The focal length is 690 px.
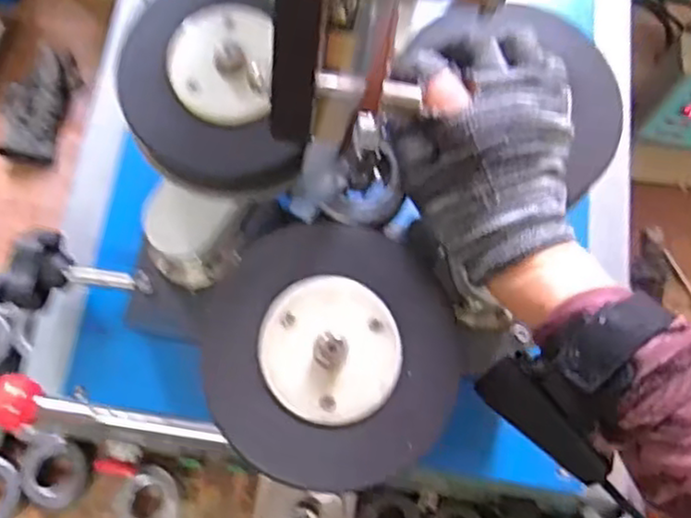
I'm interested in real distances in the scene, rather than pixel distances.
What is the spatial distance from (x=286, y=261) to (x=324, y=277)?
2.1 cm

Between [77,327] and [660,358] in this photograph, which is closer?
[660,358]

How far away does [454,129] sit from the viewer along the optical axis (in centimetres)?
33.2

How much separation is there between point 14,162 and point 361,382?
2.110 ft

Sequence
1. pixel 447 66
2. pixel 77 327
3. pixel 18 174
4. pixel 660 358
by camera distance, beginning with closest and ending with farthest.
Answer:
pixel 660 358 → pixel 447 66 → pixel 77 327 → pixel 18 174

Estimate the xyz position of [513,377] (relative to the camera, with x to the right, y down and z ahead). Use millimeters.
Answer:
(85, 58, 366)

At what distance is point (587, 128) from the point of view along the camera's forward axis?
15.83 inches

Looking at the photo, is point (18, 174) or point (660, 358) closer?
point (660, 358)

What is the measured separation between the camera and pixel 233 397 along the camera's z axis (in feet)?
1.178

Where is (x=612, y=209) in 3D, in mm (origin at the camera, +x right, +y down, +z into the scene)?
(242, -49, 638)

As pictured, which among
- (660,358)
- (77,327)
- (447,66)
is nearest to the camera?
(660,358)

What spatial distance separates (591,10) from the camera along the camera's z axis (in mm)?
647

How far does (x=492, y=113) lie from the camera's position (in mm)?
328

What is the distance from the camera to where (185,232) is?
1.561ft

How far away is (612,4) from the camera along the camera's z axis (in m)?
0.665

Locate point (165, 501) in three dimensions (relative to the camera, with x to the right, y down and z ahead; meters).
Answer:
(-0.174, 0.229, 0.696)

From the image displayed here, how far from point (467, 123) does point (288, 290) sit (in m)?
0.124

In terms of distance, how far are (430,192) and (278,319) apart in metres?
0.102

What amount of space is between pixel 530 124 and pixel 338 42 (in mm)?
102

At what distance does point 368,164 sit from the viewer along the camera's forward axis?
0.372 metres

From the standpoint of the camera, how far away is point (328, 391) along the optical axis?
1.174 ft

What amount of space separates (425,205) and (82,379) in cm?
36.0

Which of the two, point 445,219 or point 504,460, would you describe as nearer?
point 445,219
